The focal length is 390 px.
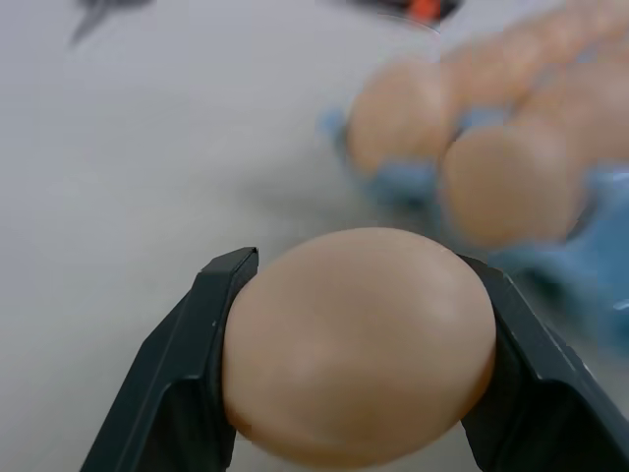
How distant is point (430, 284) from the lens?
65 millimetres

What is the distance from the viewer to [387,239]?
0.072 metres

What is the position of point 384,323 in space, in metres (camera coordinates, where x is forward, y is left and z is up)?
(0.060, -0.011, -0.013)

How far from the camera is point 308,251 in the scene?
72 millimetres

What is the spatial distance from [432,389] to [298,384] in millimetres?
20

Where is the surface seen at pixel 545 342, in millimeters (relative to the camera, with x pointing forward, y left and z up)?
(62, -37, -17)

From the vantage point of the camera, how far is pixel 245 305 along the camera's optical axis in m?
0.067

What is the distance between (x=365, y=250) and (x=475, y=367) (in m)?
0.026

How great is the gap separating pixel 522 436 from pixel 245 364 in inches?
1.78

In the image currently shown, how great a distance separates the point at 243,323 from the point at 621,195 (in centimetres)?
10.7

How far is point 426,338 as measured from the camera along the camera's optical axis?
59mm

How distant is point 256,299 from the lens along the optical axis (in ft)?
0.220

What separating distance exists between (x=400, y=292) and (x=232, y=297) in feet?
0.103

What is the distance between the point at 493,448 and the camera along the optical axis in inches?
2.51

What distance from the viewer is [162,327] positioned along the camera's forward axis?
66 mm

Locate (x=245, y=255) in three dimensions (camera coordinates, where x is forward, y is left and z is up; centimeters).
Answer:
(8.7, 1.6, -0.4)

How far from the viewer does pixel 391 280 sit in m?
0.064
